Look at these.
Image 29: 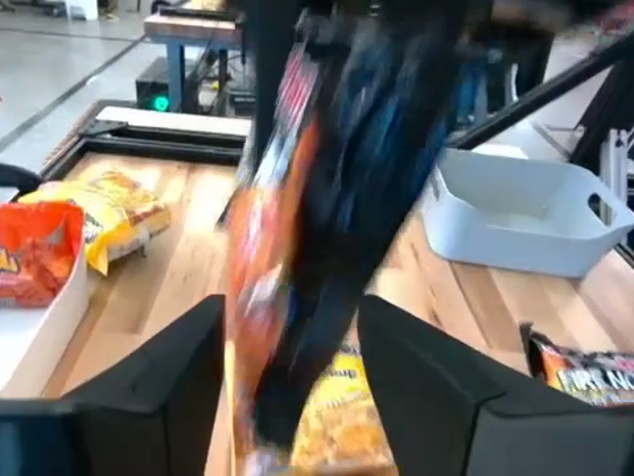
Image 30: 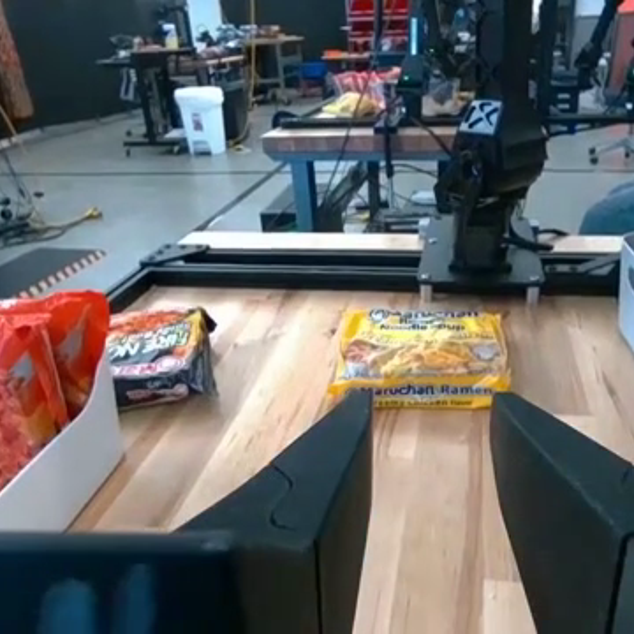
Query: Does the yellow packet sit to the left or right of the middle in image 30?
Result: Right
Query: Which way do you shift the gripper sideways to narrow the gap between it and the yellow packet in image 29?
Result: Left
